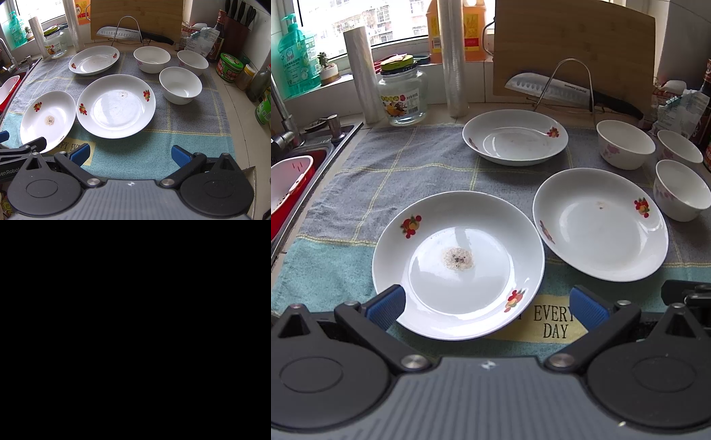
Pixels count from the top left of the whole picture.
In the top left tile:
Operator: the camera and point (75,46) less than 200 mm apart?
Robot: no
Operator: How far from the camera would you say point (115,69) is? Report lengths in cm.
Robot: around 39.5 cm
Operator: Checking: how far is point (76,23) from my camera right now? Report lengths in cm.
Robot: around 38.2 cm
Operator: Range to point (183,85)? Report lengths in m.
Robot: around 0.322 m
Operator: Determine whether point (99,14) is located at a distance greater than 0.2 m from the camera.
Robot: yes
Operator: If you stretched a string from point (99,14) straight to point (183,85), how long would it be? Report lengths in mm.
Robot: around 413 mm
